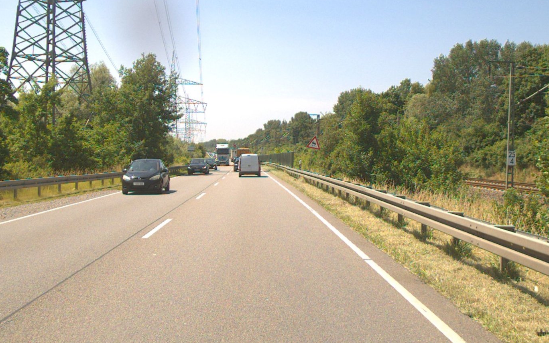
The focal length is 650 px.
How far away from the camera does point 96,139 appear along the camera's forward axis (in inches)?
1943

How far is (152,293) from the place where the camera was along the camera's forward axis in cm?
728

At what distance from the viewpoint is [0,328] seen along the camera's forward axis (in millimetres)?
5717

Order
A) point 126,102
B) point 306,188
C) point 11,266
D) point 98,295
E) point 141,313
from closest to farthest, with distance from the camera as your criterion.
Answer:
1. point 141,313
2. point 98,295
3. point 11,266
4. point 306,188
5. point 126,102

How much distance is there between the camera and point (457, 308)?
654 centimetres

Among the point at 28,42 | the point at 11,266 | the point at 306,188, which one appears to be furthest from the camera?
the point at 28,42

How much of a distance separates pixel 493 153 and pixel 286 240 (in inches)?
2776

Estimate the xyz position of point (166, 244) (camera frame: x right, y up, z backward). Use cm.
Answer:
(-186, -120, -1116)

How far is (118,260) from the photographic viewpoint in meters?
9.42

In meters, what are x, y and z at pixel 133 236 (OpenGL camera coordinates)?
(-2.66, -1.18, -12.26)

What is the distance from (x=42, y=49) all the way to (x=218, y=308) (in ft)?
259

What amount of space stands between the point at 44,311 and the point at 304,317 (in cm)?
252

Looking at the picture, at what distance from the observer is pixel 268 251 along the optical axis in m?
10.3

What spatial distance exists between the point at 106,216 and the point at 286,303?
11003 millimetres

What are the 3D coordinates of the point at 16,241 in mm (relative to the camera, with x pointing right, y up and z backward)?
(-4755, -1229, -11941)

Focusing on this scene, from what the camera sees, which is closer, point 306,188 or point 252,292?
point 252,292

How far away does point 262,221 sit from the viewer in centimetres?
1512

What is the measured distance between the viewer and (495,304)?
21.7 ft

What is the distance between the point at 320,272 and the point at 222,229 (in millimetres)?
5269

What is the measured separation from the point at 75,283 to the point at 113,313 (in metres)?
1.51

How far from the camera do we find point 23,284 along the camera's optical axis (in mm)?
7655

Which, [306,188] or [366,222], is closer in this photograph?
[366,222]

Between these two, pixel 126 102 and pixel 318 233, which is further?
pixel 126 102
